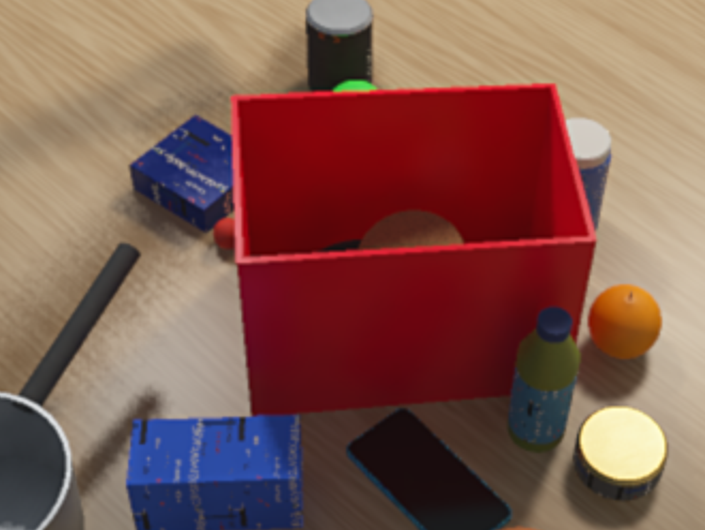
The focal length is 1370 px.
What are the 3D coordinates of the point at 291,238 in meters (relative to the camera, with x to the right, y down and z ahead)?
(-0.060, -0.027, 1.412)

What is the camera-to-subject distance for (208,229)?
145.0 cm

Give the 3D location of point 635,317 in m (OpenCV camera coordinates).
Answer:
(0.270, 0.051, 1.296)

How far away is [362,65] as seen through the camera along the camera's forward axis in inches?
60.76

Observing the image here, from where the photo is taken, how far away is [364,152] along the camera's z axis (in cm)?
132.6

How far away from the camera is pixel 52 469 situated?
1262 mm

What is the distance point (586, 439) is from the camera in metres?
1.242

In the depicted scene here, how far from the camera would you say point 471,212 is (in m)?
1.403

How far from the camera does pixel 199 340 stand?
1362 millimetres

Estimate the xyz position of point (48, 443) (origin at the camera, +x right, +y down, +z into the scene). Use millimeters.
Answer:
(-257, 152, 1229)

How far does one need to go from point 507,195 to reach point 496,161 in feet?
0.172

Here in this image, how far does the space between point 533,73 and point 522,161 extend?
11.74 inches

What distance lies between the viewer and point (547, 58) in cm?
163.6

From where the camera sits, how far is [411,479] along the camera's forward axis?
124.8 cm
